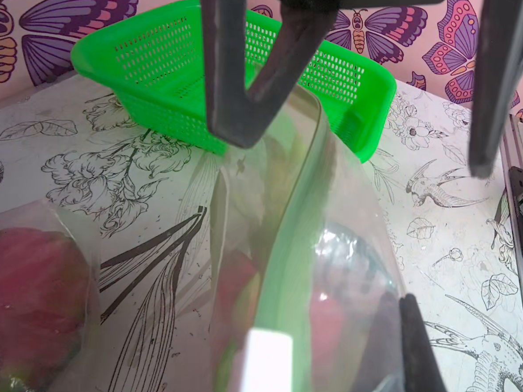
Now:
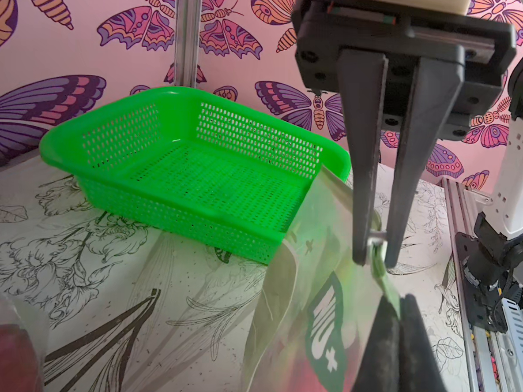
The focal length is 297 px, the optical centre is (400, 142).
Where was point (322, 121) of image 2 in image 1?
[362, 44]
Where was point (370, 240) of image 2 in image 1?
moved
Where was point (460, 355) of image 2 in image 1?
[515, 292]
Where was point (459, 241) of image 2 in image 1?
[513, 176]
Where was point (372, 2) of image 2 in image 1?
moved
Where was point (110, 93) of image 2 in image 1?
[143, 8]
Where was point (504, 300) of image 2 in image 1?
out of view
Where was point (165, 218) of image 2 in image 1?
[205, 137]
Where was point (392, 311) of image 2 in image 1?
on the gripper
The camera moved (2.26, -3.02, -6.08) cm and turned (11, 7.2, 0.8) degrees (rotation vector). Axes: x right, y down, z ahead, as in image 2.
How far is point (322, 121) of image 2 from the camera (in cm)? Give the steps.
Match in image 1: (362, 44)
Lens distortion: small, but non-square pixels can throw off triangulation
Estimated depth ≈ 80.1 cm
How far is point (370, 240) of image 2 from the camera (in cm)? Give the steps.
Match in image 1: it moved, so can't triangulate
Estimated depth ≈ 12.1 cm
